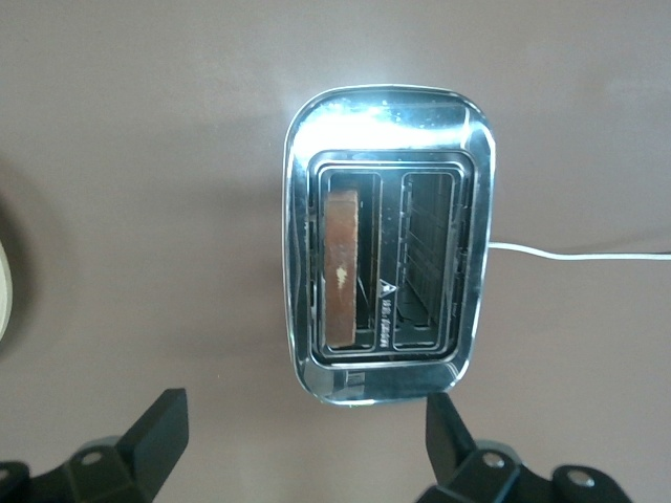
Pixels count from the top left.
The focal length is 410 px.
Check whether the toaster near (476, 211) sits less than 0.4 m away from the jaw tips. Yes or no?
Yes
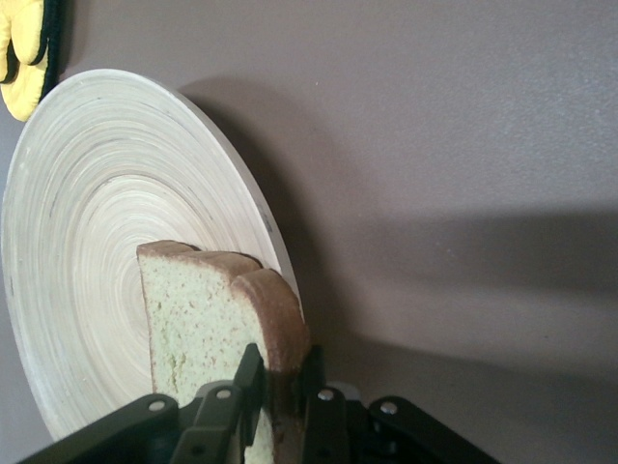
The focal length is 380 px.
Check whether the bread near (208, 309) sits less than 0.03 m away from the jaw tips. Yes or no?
No
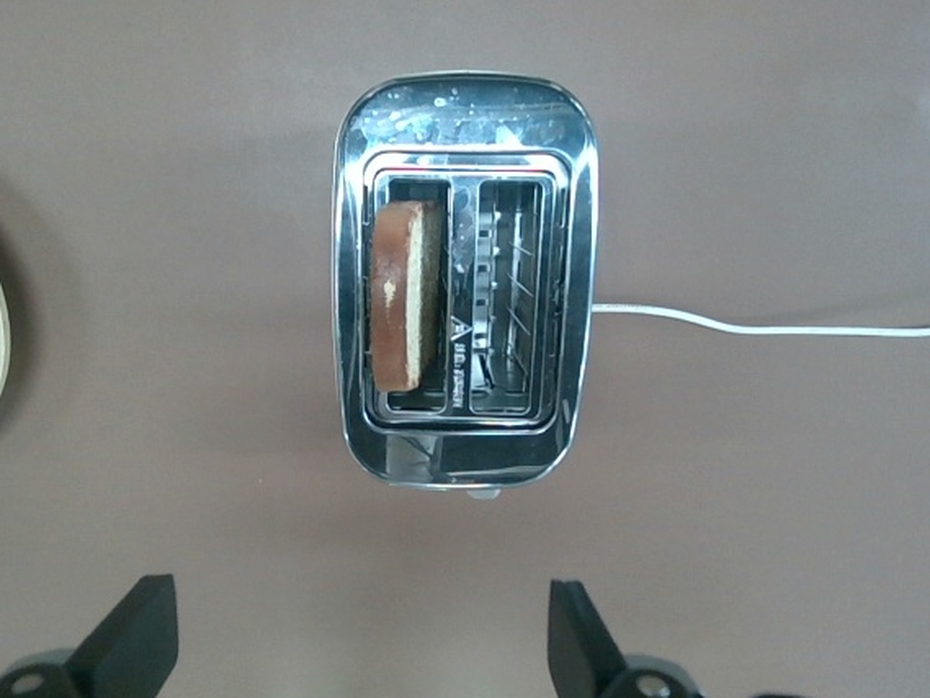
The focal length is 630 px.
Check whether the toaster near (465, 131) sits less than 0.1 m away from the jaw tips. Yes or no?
No
